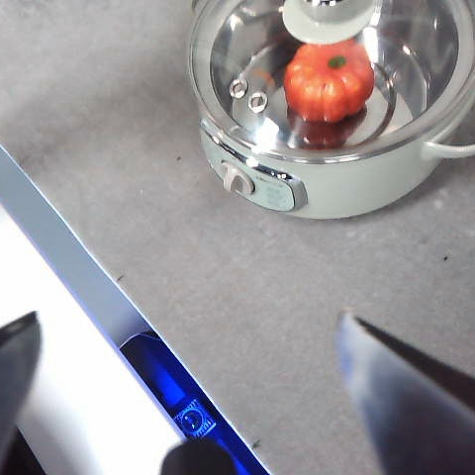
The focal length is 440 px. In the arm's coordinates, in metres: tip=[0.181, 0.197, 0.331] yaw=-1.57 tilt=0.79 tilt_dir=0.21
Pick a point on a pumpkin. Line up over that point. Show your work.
Pumpkin: at (328, 81)
Where the gripper would land: (255, 393)
Error right in the image ≈ 0.083 m
Error up in the image ≈ 0.255 m
Image right, in the arm's axes = (cos(yaw), sin(yaw)) = (cos(-1.57), sin(-1.57)) = (0.001, -1.000)
Image up, in the arm's axes = (-sin(yaw), cos(yaw)) = (1.000, 0.001)
Move = error right × image right + error up × image up = 0.083 × (0.001, -1.000) + 0.255 × (1.000, 0.001) = (0.255, -0.083) m
Target = tip + move = (0.181, 0.197) + (0.255, -0.083) = (0.436, 0.114) m
Length of the move = √(0.255² + (-0.083)²) = 0.268 m
Lined up before moving (within 0.02 m)? 0.268 ≥ 0.02, so no
